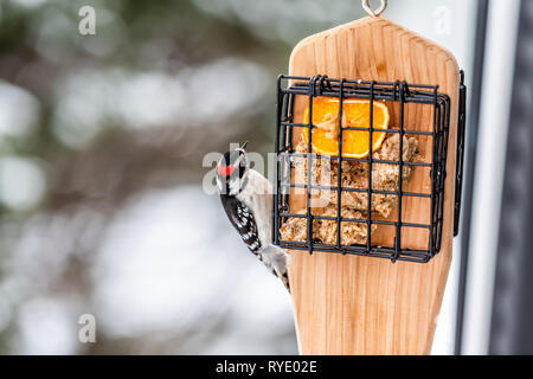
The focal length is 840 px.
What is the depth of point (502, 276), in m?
0.748
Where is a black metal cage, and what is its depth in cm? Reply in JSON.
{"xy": [400, 129], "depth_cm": 61.5}
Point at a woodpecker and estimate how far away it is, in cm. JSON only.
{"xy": [251, 210], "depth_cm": 79.9}
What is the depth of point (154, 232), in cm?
95.3
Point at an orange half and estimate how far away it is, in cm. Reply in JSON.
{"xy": [350, 120], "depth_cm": 63.1}
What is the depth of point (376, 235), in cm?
65.0
